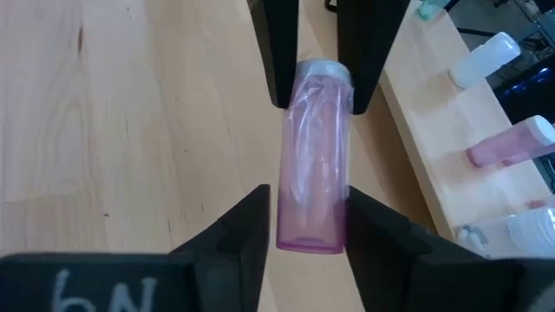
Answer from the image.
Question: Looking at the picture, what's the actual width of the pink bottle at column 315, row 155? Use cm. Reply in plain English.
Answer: The breadth of the pink bottle at column 315, row 155 is about 2.1 centimeters.

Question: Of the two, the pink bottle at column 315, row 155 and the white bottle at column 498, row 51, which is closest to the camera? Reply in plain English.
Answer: Out of the pink bottle at column 315, row 155 and the white bottle at column 498, row 51, closest to the camera is the pink bottle.

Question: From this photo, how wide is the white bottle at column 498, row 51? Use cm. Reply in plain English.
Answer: The white bottle at column 498, row 51 is approximately 3.2 centimeters in width.

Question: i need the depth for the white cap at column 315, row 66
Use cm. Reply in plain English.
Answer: The white cap at column 315, row 66 lies at roughly 9.4 centimeters from the camera.

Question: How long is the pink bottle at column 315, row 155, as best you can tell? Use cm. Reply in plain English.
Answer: The overall length of the pink bottle at column 315, row 155 works out to 6.3 centimeters.

